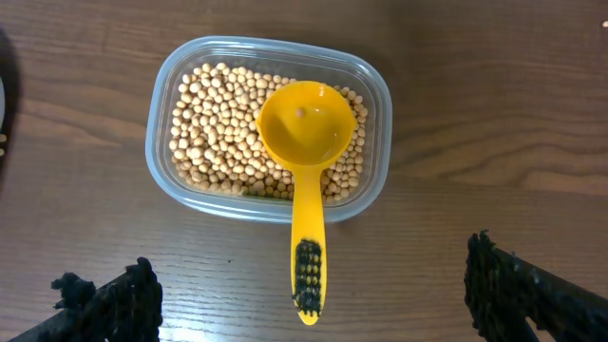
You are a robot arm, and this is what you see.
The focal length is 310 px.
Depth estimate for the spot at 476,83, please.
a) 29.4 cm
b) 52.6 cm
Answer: a) 29.4 cm
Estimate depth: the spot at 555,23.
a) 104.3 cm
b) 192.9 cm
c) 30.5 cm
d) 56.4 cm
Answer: c) 30.5 cm
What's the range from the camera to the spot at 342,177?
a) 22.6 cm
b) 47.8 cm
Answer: a) 22.6 cm
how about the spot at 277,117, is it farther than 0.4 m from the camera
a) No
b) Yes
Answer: a) No
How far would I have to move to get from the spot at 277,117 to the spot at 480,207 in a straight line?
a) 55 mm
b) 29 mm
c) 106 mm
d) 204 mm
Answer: d) 204 mm
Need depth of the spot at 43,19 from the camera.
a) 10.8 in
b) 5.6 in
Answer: a) 10.8 in
